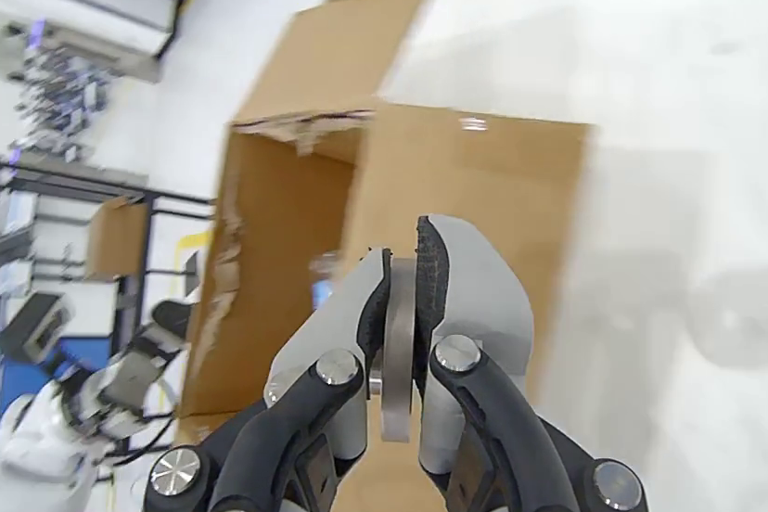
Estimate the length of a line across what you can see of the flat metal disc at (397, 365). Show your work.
Real span ≈ 4.5 cm
Endpoints: (395, 442), (400, 258)
Span in the image = √((400 − 395)² + (442 − 258)²) = 184 px
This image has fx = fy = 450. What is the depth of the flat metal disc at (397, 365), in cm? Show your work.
Depth = focal length × real span / span in the image = 450 × 4.5 / 184 = 11.0 cm
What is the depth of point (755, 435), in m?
0.228
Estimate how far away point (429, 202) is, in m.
0.234
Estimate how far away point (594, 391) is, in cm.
30.1
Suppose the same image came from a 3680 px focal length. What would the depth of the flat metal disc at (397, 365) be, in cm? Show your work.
Depth = focal length × real span / span in the image = 3680 × 4.5 / 184 = 90.0 cm
